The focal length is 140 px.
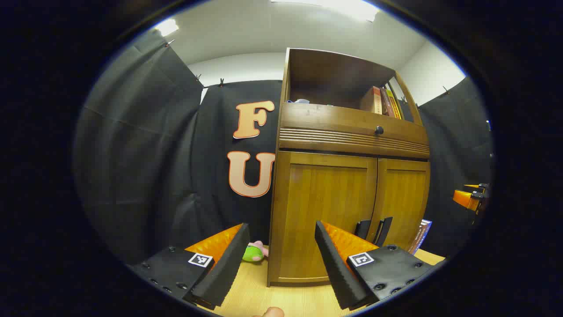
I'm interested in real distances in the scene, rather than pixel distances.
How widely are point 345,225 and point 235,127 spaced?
35.23 inches

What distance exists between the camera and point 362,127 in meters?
0.339

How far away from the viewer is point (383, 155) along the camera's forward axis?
1.087 feet

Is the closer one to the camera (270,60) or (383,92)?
(383,92)

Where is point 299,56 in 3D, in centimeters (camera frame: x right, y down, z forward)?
(9.9, -62.8, 55.0)

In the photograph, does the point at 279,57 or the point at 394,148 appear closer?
the point at 394,148

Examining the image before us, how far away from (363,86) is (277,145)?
80.1cm

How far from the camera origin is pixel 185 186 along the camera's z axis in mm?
718

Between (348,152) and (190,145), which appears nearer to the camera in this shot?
(348,152)

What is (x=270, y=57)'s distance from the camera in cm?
118.0

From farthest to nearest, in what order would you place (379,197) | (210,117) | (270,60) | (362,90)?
1. (270,60)
2. (210,117)
3. (362,90)
4. (379,197)

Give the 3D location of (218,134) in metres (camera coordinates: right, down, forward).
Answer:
(-0.440, -0.212, 0.911)

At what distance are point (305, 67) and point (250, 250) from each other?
3.754ft

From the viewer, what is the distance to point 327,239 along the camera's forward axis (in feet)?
0.338

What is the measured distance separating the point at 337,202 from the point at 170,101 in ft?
3.330

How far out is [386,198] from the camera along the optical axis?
12.29 inches

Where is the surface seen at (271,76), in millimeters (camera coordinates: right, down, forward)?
(-86, -860, 1059)

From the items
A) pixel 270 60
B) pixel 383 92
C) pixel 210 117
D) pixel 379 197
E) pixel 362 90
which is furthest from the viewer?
pixel 270 60

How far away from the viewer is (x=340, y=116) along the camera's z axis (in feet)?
1.145

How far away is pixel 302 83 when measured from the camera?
804mm

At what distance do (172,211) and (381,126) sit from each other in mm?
1055

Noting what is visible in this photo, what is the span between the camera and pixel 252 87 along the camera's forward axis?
1.005 meters

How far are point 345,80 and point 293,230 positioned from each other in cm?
92.9
